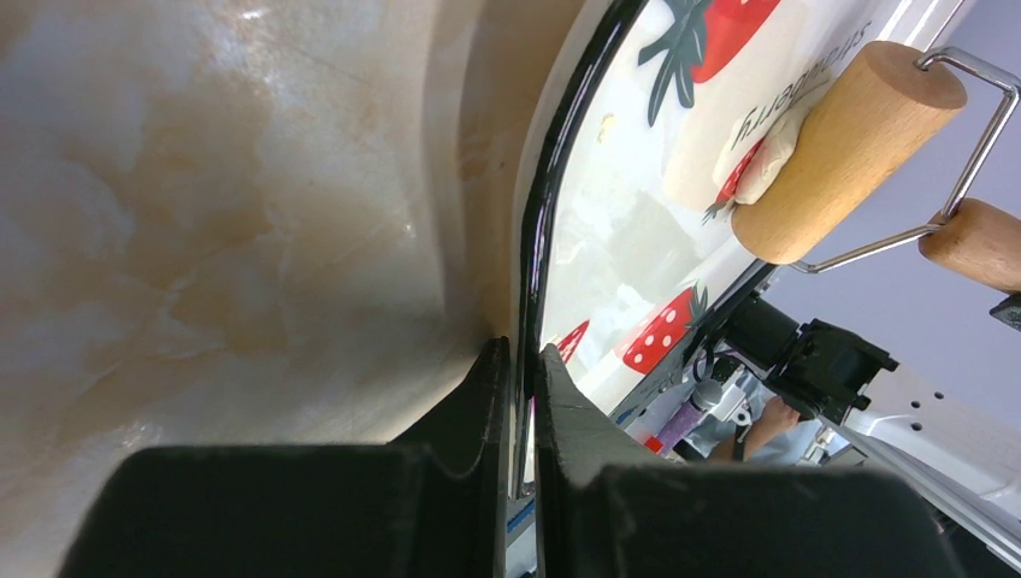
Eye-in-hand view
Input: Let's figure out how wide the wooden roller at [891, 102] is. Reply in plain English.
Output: 1.6 inches or so.
